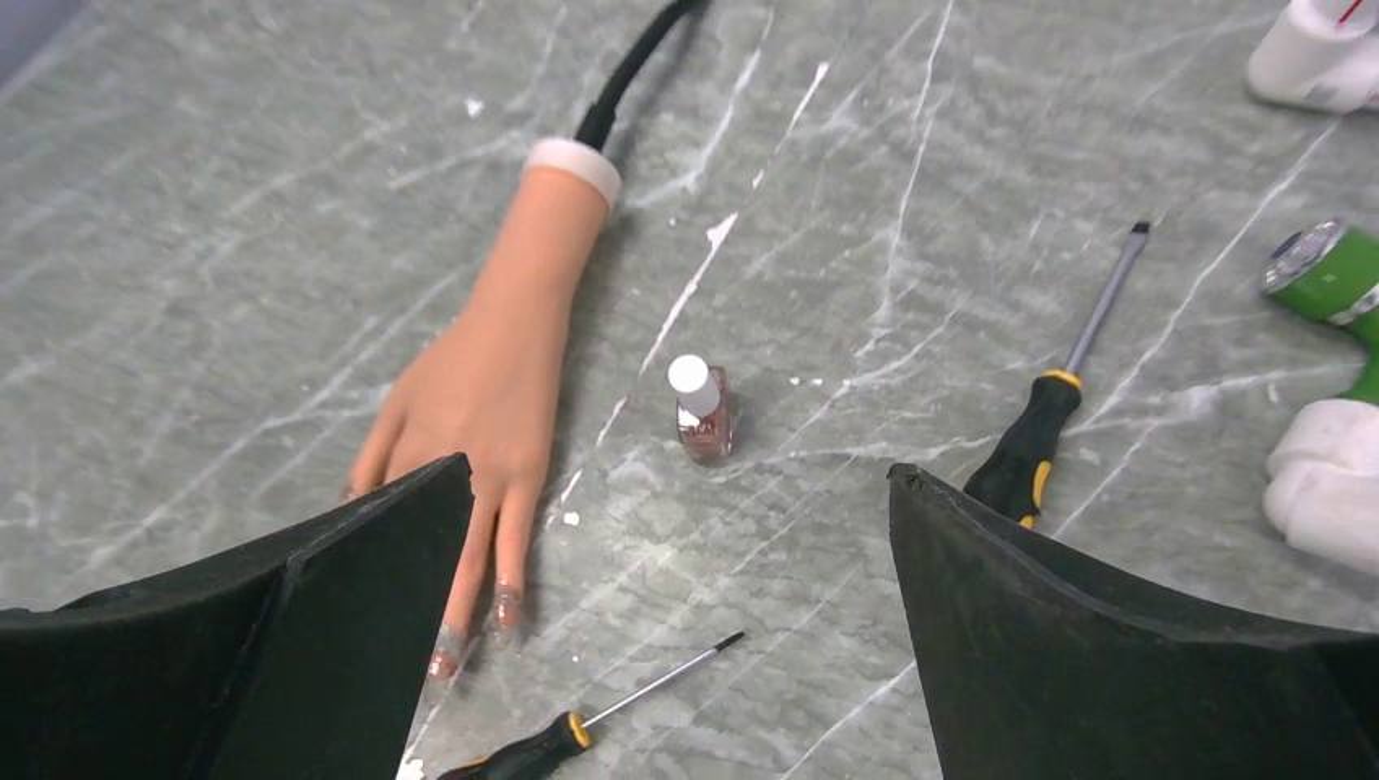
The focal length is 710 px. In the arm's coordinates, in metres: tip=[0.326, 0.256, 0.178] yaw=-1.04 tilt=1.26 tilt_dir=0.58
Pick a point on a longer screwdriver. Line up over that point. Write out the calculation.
Longer screwdriver: pixel (1007, 480)
Where the gripper would land: (748, 577)
Error right in the picture ≈ 0.106 m
Error up in the picture ≈ 0.033 m
Picture right, in the arm's axes = (cos(yaw), sin(yaw)) = (cos(-1.04), sin(-1.04)) = (0.506, -0.862)
Picture up, in the arm's axes = (-sin(yaw), cos(yaw)) = (0.862, 0.506)
Move = error right × picture right + error up × picture up = 0.106 × (0.506, -0.862) + 0.033 × (0.862, 0.506) = (0.082, -0.075) m
New position = tip + move = (0.326, 0.256) + (0.082, -0.075) = (0.408, 0.181) m
Distance to move = √(0.082² + (-0.075)²) = 0.111 m
Lined up already (within 0.02 m)? 0.111 ≥ 0.02, so no
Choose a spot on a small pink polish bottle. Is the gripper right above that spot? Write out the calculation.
Small pink polish bottle: pixel (696, 377)
Where the gripper would land: (748, 577)
Error right in the picture ≈ -0.013 m
Error up in the picture ≈ 0.065 m
Picture right, in the arm's axes = (cos(yaw), sin(yaw)) = (cos(-1.04), sin(-1.04)) = (0.506, -0.862)
Picture up, in the arm's axes = (-sin(yaw), cos(yaw)) = (0.862, 0.506)
Move = error right × picture right + error up × picture up = -0.013 × (0.506, -0.862) + 0.065 × (0.862, 0.506) = (0.049, 0.044) m
New position = tip + move = (0.326, 0.256) + (0.049, 0.044) = (0.375, 0.300) m
Distance to move = √(0.049² + 0.044²) = 0.066 m
Lined up (within 0.02 m)? 0.066 ≥ 0.02, so no
